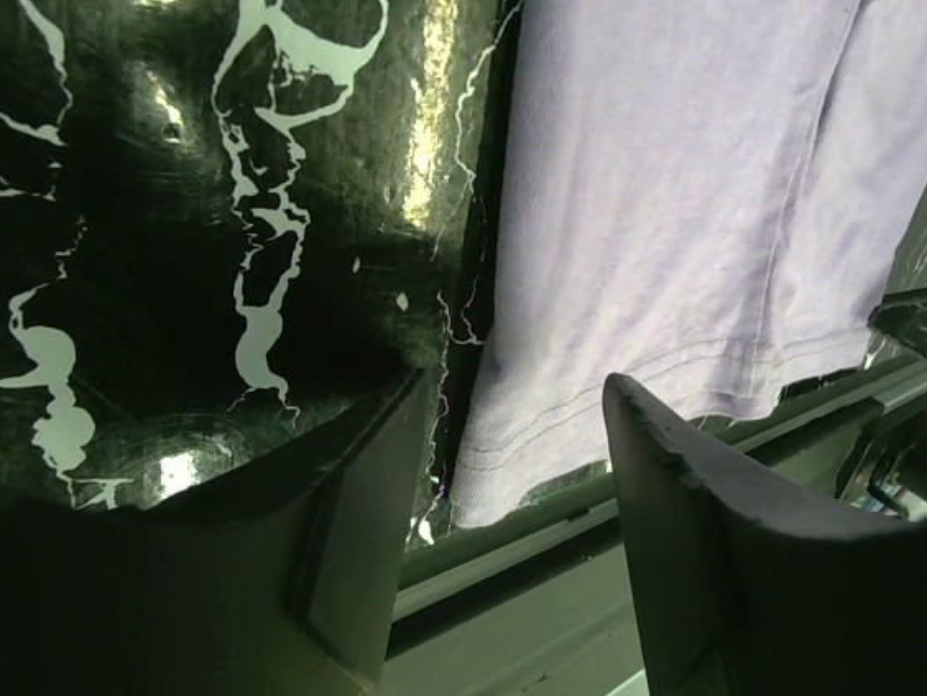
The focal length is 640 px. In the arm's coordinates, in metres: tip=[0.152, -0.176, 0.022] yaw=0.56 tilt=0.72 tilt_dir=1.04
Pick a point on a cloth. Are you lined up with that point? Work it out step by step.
Cloth: at (743, 78)
Spot straight below the gripper: (484, 368)
Offset right in the picture ≈ 0.086 m
Offset up in the picture ≈ 0.058 m
Picture right, in the arm's axes = (cos(yaw), sin(yaw)) = (cos(0.56), sin(0.56)) = (0.847, 0.531)
Picture up, in the arm's axes = (-sin(yaw), cos(yaw)) = (-0.531, 0.847)
Move = offset right · picture right + offset up · picture up = 0.086 · (0.847, 0.531) + 0.058 · (-0.531, 0.847) = (0.042, 0.095) m
Target = tip + move = (0.152, -0.176) + (0.042, 0.095) = (0.194, -0.081) m
Length of the move = √(0.042² + 0.095²) = 0.104 m
Lined up (within 0.02 m)? 0.104 ≥ 0.02, so no
